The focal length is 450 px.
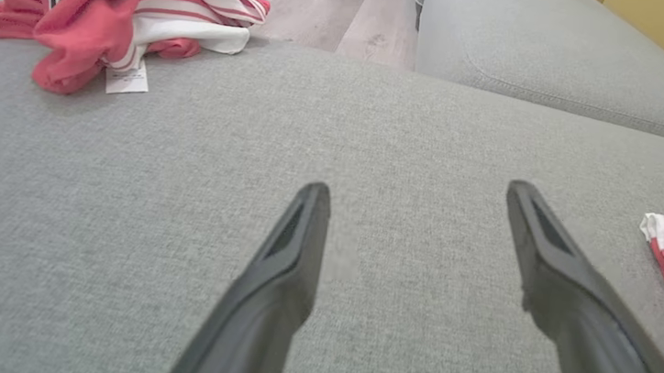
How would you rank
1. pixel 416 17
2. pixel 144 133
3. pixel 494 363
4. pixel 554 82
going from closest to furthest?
pixel 494 363 < pixel 144 133 < pixel 554 82 < pixel 416 17

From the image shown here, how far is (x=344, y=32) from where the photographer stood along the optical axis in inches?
63.71

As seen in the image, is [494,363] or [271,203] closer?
[494,363]

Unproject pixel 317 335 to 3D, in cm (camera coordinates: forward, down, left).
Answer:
(20.0, 6.4, 0.5)

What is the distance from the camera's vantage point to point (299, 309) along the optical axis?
0.09 meters

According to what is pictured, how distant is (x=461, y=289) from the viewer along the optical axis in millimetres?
223

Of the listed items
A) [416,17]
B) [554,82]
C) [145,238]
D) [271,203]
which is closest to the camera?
[145,238]

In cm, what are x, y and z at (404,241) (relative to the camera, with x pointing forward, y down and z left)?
(24.4, 3.0, -4.0)

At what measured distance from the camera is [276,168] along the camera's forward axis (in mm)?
279

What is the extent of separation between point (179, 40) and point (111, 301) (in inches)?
9.40

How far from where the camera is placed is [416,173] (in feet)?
0.96

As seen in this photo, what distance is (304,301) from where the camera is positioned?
0.09 metres

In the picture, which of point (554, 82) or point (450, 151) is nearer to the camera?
point (450, 151)

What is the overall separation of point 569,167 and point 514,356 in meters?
0.19

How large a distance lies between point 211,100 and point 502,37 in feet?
1.79

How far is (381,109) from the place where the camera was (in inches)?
14.08

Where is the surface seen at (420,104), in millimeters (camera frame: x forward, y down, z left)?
(382, -72, -77)

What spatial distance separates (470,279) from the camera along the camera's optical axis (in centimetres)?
22.8

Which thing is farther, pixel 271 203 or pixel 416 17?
pixel 416 17

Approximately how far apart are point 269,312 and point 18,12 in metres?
0.42

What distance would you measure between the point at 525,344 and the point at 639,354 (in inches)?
6.38

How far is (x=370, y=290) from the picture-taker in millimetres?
219

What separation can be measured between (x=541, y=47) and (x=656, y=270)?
52.9cm
